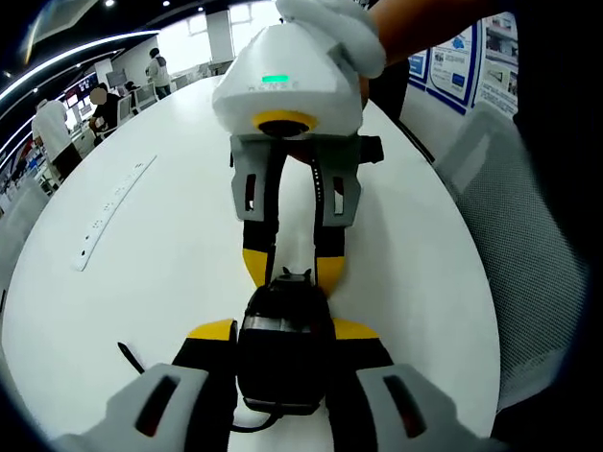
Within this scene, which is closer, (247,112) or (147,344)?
(247,112)

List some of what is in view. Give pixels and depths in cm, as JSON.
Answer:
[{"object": "black tape measure case", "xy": [285, 355], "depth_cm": 7.0}]

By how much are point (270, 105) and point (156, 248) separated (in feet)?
0.72

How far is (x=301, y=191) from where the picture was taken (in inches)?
10.14

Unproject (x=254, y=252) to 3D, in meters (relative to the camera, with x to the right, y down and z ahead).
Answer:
(-0.035, 0.020, 0.149)

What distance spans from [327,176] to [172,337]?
189 millimetres

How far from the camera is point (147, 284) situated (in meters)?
0.16

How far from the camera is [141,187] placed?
0.27 metres

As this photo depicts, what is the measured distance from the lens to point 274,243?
151 millimetres

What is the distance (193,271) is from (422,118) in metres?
2.63

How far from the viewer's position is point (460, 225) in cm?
22.8

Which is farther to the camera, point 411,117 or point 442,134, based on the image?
point 411,117

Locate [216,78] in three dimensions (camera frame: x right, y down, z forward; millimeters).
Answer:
(-668, -1210, 1198)

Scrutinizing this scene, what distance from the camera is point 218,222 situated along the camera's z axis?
22.0 cm

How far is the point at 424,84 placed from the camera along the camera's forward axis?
1.55 metres

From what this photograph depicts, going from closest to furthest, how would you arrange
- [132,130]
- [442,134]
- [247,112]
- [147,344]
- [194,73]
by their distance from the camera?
[247,112]
[147,344]
[132,130]
[442,134]
[194,73]

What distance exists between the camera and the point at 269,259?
151 mm

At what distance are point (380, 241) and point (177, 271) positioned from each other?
22.0 centimetres
